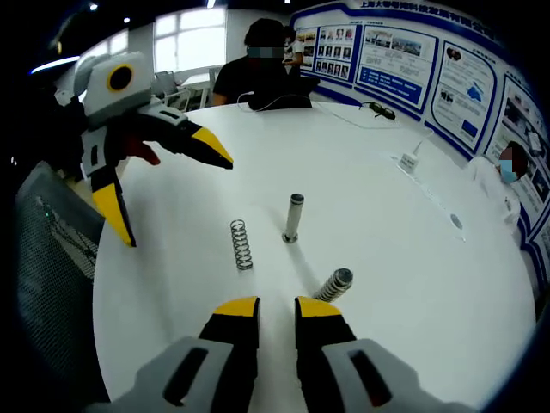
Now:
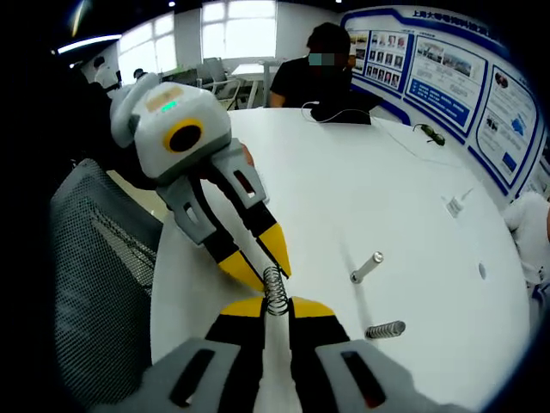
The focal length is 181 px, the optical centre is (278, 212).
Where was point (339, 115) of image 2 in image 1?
[276, 102]
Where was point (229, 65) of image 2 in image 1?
[181, 78]
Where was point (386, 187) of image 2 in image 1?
[323, 153]
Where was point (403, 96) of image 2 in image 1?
[354, 85]
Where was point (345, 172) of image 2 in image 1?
[277, 146]
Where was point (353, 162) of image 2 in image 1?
[287, 137]
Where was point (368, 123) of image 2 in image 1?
[308, 106]
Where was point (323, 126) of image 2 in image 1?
[261, 114]
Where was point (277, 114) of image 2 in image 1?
[215, 111]
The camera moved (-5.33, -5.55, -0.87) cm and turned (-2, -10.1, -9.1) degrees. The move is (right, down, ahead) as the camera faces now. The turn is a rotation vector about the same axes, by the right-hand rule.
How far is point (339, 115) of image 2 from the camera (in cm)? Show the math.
Same point in image 1: (276, 102)
Lens distortion: too large to triangulate
Depth: about 50.0 cm
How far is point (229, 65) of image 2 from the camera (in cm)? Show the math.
Same point in image 1: (181, 78)
Lens distortion: too large to triangulate
Depth: about 309.2 cm
